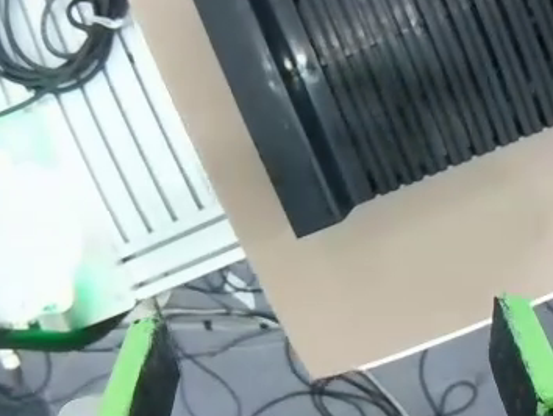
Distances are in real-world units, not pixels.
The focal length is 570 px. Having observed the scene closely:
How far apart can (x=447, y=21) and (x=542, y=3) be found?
5.9cm

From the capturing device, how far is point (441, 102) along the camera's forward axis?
1.030 feet

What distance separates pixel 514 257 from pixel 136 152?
0.351 m

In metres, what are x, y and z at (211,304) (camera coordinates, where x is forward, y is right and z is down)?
(1.404, -0.166, 0.241)

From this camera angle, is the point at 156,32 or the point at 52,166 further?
the point at 52,166

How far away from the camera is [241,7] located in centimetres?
29.7

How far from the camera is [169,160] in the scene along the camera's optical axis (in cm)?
52.7

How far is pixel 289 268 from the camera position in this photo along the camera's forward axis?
0.379 m

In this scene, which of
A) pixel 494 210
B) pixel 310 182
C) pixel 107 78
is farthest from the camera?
pixel 107 78

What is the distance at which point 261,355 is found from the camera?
1447 millimetres

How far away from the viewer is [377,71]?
0.314 m

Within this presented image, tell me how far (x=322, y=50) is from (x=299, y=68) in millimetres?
17

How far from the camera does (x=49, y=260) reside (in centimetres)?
50.9

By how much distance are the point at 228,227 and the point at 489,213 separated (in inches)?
10.47

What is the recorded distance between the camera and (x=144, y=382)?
12.0 cm

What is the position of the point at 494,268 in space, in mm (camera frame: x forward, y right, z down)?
(355, 144, 41)

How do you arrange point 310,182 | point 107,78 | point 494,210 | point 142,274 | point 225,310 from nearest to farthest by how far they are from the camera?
point 310,182, point 494,210, point 107,78, point 142,274, point 225,310

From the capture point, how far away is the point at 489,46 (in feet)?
0.990

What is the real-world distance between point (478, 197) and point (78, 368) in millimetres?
1457

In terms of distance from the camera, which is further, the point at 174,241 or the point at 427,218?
the point at 174,241

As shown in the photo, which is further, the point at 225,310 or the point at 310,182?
the point at 225,310

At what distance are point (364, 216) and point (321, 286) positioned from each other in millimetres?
58

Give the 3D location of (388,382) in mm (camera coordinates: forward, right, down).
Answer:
(1415, 282, 460)
